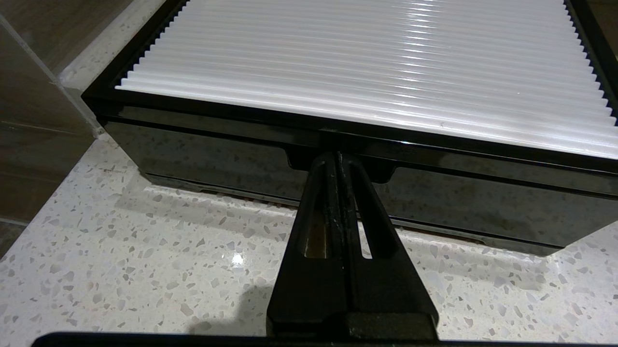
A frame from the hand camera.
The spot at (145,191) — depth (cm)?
Estimated at 17.7cm.
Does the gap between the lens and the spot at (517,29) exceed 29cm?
No.
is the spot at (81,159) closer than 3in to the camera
No.
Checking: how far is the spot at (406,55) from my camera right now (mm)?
That's 137mm.
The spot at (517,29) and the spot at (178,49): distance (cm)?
Close to 16.0cm.
